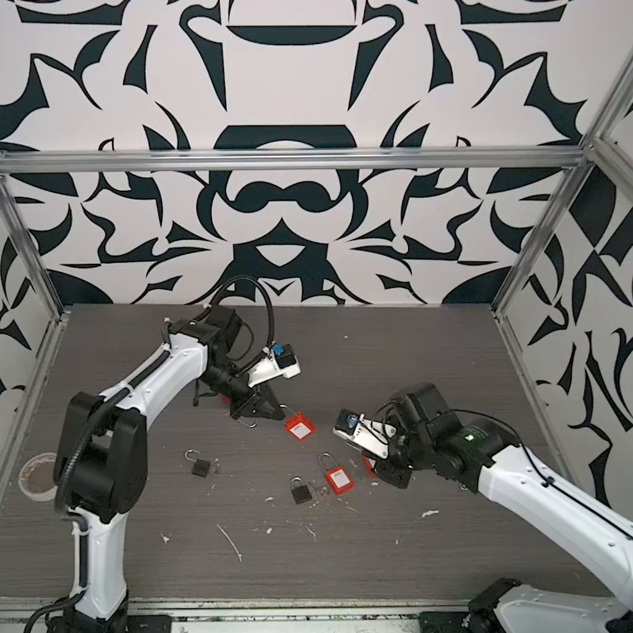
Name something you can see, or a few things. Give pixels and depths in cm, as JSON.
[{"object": "red padlock", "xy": [339, 480], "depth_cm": 91.7}, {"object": "aluminium cage frame", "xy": [584, 154], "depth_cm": 93.9}]
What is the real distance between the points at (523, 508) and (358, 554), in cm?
39.1
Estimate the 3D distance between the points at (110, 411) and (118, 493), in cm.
9.4
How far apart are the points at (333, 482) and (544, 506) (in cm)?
45.6
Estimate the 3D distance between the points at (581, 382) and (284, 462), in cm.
64.0
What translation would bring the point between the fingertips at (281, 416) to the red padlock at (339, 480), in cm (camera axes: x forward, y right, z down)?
5.4, 11.5, 13.2
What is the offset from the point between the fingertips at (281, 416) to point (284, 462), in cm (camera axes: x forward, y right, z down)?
9.9, 1.1, 10.7
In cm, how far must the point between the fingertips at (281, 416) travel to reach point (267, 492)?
16.9
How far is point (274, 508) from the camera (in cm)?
90.3
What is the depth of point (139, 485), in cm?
57.8
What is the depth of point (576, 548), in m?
0.478
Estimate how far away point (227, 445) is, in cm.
98.9
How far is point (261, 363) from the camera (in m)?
0.794
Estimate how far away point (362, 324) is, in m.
1.273
